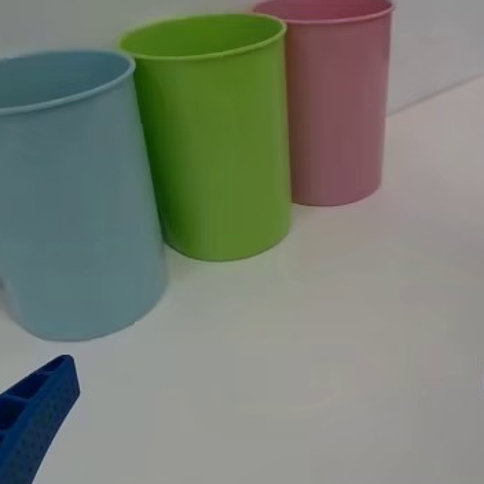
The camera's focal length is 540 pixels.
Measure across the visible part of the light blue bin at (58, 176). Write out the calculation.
Physical size ~ 26.5 cm
Edge pixels: (35, 53), (79, 339)
Apparent size = sqrt((79 - 35)**2 + (339 - 53)**2) = 289 px
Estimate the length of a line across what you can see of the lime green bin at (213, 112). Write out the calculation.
Physical size ~ 26.6 cm
Edge pixels: (202, 16), (209, 259)
Apparent size = sqrt((209 - 202)**2 + (259 - 16)**2) = 243 px
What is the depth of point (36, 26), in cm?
50.2
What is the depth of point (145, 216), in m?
0.483
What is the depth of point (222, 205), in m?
0.541
